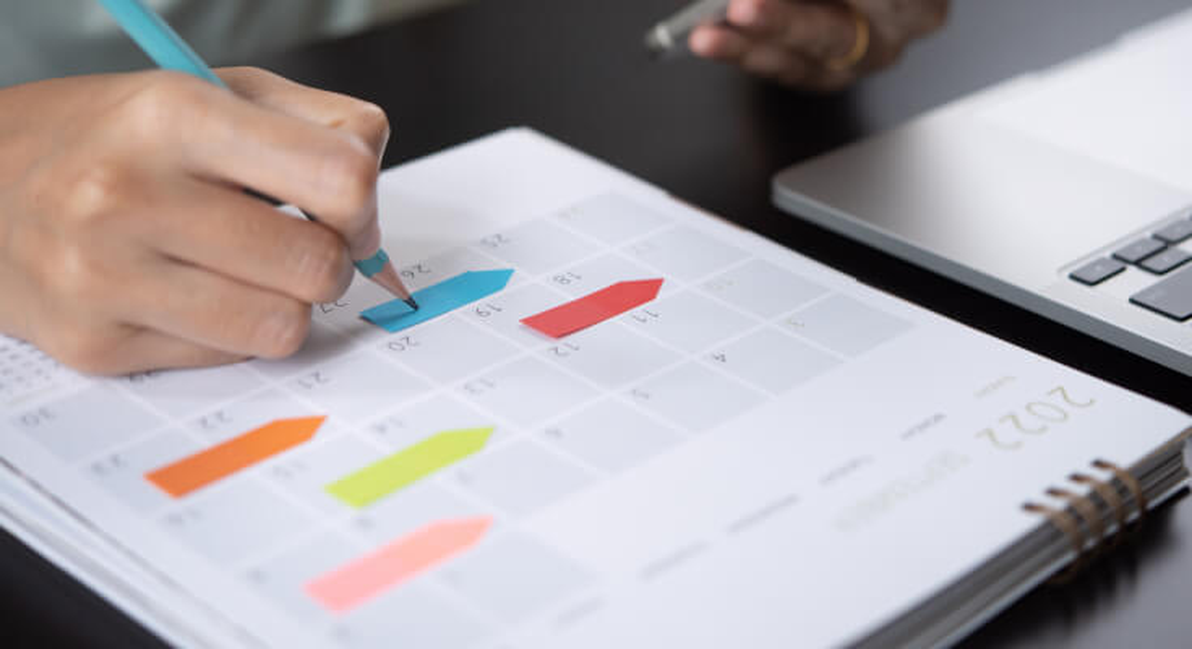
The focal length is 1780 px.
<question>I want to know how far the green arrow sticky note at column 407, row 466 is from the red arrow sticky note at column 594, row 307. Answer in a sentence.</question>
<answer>A string stretched from the green arrow sticky note at column 407, row 466 to the red arrow sticky note at column 594, row 307 would measure 8.4cm.</answer>
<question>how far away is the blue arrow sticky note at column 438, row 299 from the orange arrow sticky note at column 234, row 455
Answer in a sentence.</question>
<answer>In the real scene, the orange arrow sticky note at column 234, row 455 and the blue arrow sticky note at column 438, row 299 are separated by 8.3cm, point to point.</answer>
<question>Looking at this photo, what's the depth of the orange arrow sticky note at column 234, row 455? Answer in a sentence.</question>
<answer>The estimated depth of the orange arrow sticky note at column 234, row 455 from the camera is 41.2cm.</answer>
